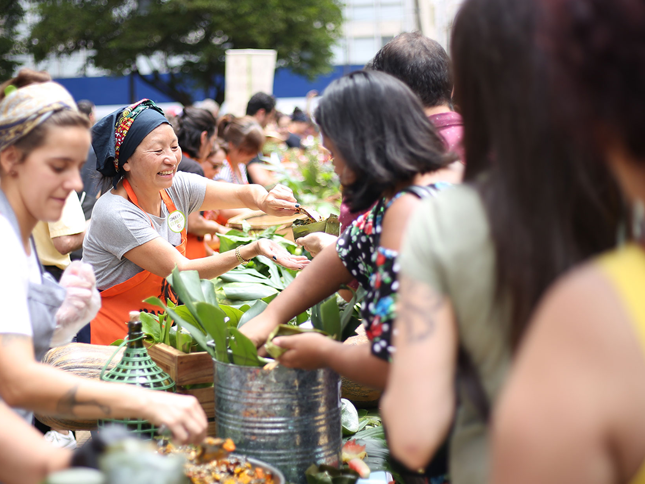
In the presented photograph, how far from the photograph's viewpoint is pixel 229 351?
194 cm

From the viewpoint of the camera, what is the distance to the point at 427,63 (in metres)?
2.63

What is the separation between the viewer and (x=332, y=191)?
21.5 ft

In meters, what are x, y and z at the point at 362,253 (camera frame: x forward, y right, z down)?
(1.77, 0.11, 0.03)

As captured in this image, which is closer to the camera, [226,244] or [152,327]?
[152,327]

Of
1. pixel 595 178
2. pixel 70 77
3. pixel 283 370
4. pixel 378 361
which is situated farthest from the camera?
pixel 70 77

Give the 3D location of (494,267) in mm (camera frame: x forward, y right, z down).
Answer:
(1092, 275, 42)

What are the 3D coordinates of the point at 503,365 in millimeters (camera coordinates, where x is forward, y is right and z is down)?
(1129, 300, 206)

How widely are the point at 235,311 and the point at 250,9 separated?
27.7 m

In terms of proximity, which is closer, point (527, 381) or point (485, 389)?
point (527, 381)

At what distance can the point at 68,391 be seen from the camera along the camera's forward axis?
148 cm

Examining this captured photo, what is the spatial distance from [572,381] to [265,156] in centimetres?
886

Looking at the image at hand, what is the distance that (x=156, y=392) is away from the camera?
1503mm

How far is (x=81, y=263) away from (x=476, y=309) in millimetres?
1200

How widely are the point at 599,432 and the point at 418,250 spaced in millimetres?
424

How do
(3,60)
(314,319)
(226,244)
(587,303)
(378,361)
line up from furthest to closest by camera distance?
(3,60) → (226,244) → (314,319) → (378,361) → (587,303)

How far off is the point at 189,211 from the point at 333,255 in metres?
1.84

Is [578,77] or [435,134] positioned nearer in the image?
[578,77]

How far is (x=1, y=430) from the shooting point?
52.8 inches

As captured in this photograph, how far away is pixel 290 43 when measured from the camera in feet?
97.1

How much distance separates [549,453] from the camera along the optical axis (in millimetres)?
799

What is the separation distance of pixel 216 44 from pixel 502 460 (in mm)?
30222

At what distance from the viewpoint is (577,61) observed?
0.84 meters
